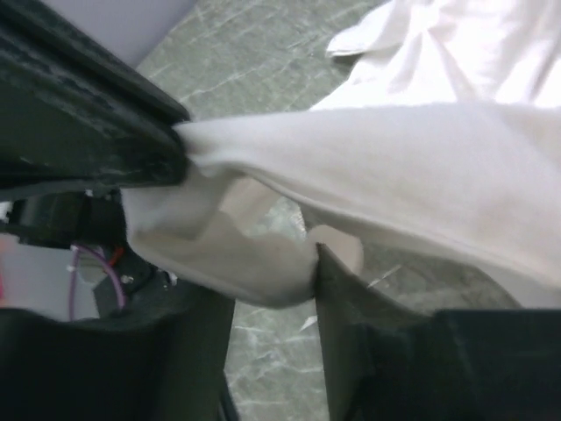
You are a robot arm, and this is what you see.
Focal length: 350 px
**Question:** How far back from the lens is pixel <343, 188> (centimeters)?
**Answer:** ~7 cm

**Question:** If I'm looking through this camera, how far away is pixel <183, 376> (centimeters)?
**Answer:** ~7 cm

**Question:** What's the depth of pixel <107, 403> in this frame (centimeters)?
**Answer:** ~5 cm

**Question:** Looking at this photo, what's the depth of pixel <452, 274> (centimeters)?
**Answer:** ~28 cm

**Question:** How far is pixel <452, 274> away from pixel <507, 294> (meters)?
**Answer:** ~0.04 m

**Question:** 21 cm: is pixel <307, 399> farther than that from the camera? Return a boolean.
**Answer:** True

